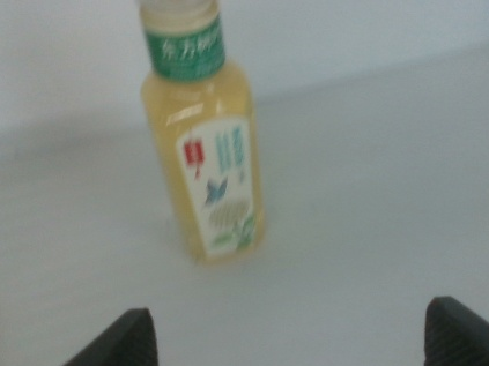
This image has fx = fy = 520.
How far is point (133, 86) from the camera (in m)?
0.470
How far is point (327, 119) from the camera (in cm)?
49.5
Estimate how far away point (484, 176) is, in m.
0.432
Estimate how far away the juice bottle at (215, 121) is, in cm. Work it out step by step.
Actual span ≈ 5.7 cm
Edges: (154, 137), (252, 113)
Apparent span = √((252 - 154)² + (137 - 113)²) = 101 px
Depth = focal length × actual span / apparent span = 520 × 5.7 / 101 = 29.3 cm
